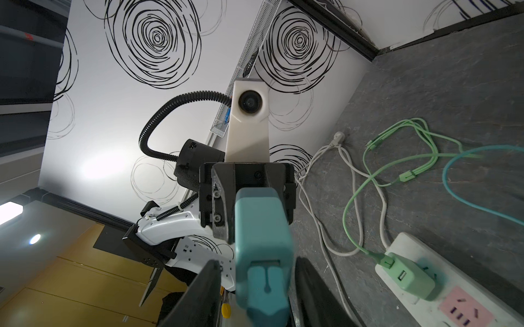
Lining the jaws up with the plug seen at 262,240 requires a translation of zero inches to the right and one inch up.
